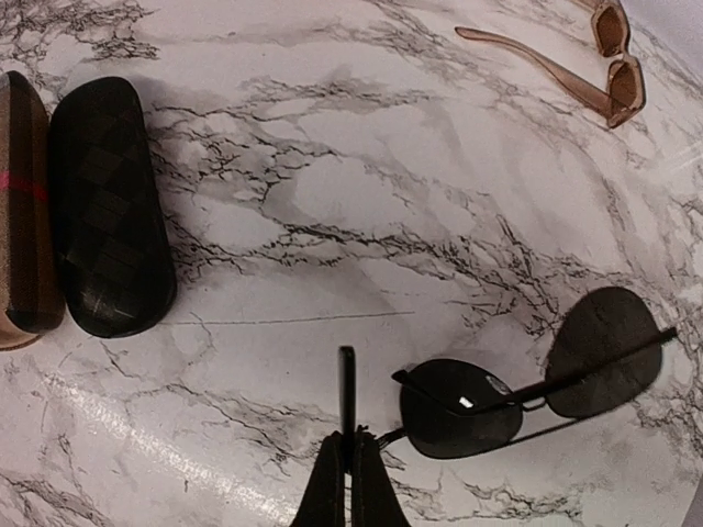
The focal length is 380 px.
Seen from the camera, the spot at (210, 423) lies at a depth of 18.2 centimetres.
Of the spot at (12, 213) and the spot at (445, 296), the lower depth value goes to the spot at (12, 213).
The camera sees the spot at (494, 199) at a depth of 21.8 centimetres.
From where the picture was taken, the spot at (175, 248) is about 19.8 centimetres away.
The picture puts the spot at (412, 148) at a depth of 22.0 centimetres.
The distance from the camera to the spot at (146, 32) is 22.5 centimetres.
